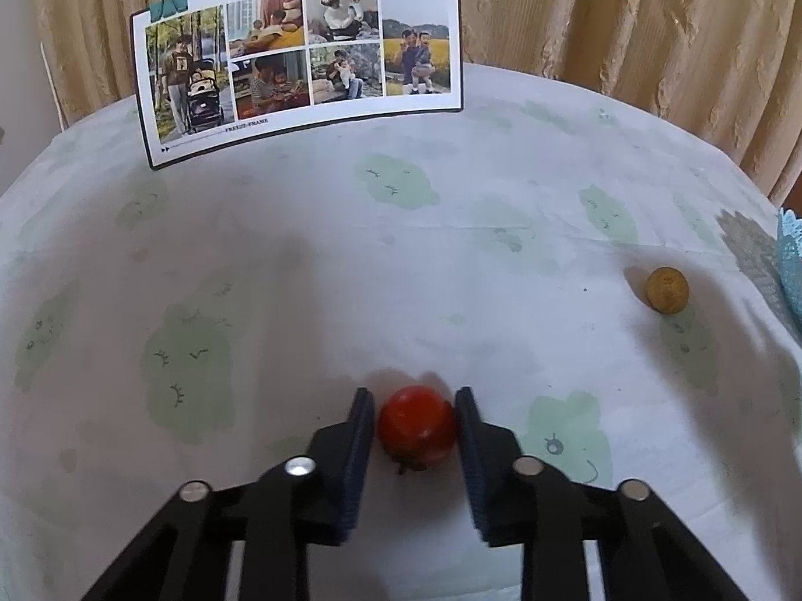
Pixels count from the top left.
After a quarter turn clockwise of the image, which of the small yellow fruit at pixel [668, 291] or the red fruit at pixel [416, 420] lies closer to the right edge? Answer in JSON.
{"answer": "the small yellow fruit"}
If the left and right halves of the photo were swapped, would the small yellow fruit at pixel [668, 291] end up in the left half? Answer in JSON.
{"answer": "yes"}
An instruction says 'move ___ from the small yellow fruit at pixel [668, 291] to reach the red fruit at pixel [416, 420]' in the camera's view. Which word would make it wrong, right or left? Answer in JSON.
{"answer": "right"}
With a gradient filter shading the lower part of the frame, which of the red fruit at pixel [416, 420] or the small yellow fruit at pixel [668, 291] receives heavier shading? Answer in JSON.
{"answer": "the red fruit"}
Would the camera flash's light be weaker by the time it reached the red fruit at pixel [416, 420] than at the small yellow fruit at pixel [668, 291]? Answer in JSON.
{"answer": "no"}
